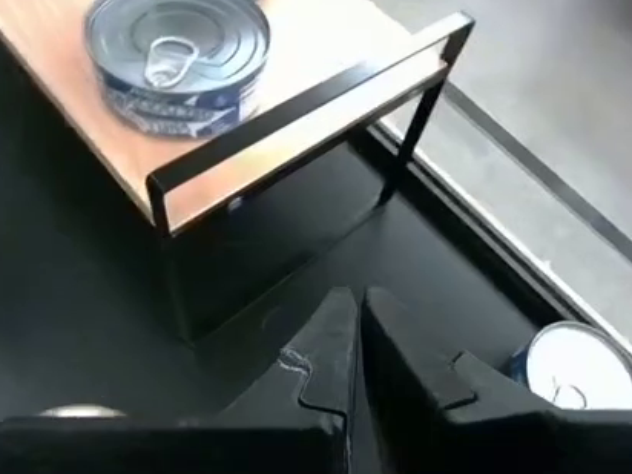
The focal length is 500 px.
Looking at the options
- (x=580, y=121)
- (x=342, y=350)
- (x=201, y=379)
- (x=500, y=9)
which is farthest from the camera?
(x=500, y=9)

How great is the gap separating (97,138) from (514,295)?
0.320 metres

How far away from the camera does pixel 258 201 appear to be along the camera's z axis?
1.324 ft

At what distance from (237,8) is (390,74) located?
9.1 centimetres

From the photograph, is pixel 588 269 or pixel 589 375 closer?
pixel 589 375

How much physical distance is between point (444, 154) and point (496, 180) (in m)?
0.187

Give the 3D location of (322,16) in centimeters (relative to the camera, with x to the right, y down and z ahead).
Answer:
(0.4, -13.5, 30.1)

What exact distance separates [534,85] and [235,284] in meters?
1.867

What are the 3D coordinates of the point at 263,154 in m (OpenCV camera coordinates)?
(-0.025, -0.040, 0.238)

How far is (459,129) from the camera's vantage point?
1.690 meters

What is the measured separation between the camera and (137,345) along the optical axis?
33.0 cm

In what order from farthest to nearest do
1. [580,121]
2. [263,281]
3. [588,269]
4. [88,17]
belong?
[580,121]
[588,269]
[263,281]
[88,17]

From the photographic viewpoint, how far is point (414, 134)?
1.164 feet

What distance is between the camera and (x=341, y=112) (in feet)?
0.857

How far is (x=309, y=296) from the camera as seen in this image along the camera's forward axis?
36.8cm

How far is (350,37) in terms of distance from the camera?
0.294 metres

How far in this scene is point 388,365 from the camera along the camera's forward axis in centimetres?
8.2

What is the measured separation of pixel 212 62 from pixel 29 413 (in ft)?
0.773

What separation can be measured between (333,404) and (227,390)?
0.924 feet

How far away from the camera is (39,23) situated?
0.261 meters

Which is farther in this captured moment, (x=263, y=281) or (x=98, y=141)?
(x=263, y=281)

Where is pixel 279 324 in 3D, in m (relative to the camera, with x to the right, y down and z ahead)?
(-0.025, 0.061, 0.354)
